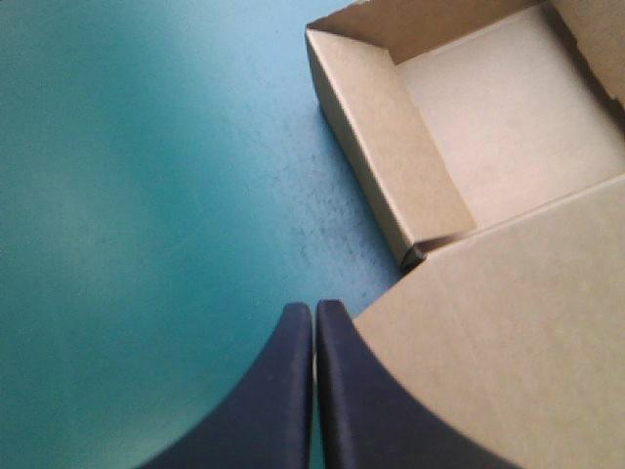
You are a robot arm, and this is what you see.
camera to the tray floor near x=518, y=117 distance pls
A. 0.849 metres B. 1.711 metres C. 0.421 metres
C. 0.421 metres
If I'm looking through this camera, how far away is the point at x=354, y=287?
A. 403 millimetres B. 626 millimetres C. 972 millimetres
A. 403 millimetres
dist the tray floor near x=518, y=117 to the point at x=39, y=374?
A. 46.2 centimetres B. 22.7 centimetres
A. 46.2 centimetres
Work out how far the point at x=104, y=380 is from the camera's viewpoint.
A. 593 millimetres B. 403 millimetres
B. 403 millimetres
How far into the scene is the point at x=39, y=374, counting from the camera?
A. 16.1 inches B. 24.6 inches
A. 16.1 inches
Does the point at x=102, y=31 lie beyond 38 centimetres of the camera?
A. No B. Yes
B. Yes
